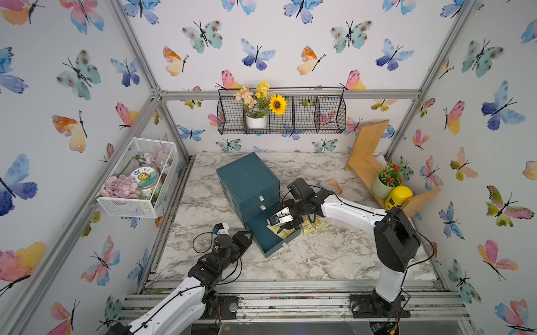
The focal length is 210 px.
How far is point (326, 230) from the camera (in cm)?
94.1
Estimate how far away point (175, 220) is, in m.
0.98
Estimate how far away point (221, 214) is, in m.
1.00
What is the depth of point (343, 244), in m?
0.91
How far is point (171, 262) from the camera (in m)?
0.86
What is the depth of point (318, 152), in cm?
125.3
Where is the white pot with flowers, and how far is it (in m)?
(259, 108), 0.927 m
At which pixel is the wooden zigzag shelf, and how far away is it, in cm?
(363, 166), 109.6 cm
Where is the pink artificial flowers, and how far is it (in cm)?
(122, 186), 60.6 cm
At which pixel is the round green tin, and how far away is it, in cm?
(146, 177), 66.6 cm
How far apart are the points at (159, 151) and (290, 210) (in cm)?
54.2
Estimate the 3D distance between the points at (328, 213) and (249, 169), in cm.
38.9
